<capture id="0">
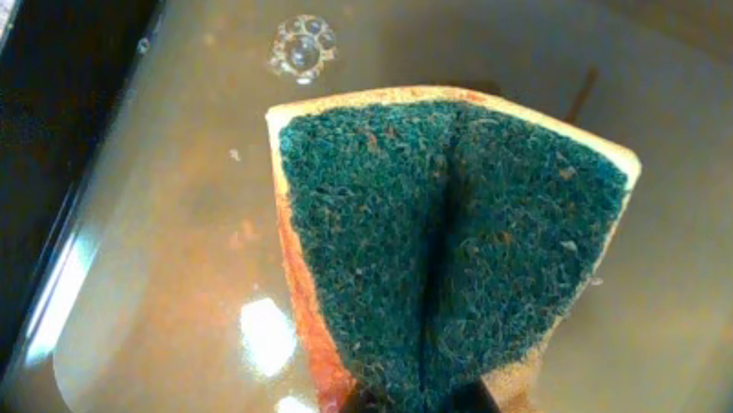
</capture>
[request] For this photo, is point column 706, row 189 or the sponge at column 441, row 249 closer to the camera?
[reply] The sponge at column 441, row 249
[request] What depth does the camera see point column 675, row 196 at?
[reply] 5.5 in
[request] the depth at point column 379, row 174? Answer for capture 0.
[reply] 3.4 in
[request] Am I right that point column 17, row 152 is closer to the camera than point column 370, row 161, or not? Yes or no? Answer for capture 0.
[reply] No
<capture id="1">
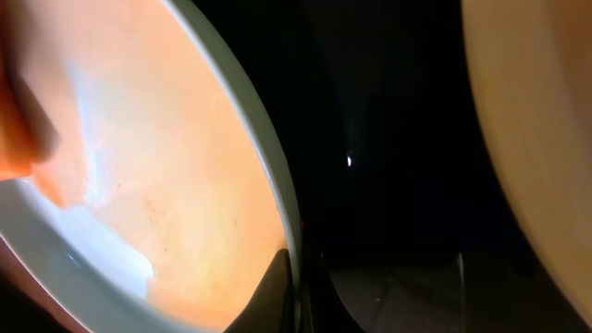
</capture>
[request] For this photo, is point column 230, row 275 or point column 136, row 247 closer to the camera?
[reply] Point column 230, row 275
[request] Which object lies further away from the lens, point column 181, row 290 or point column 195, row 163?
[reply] Point column 181, row 290
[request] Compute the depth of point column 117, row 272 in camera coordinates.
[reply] 6.7 in
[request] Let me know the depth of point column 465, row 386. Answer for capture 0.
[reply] 3.3 in
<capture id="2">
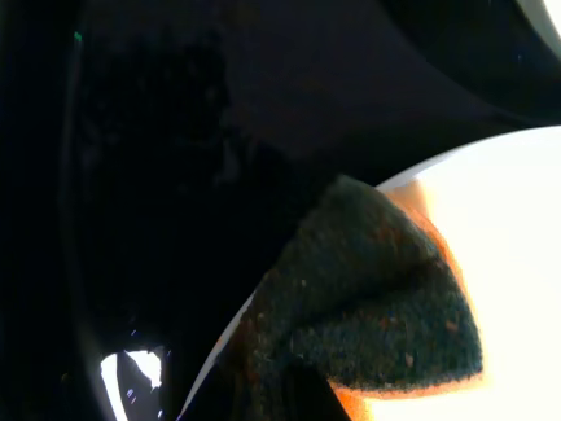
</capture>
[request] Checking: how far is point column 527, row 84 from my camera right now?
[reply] 4.4 in
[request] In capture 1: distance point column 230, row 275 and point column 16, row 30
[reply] 5.4 in
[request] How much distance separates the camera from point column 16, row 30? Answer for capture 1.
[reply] 4.9 in
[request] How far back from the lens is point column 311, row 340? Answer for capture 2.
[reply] 3.6 in
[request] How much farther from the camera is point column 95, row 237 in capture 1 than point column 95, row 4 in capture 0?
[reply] 1.5 in
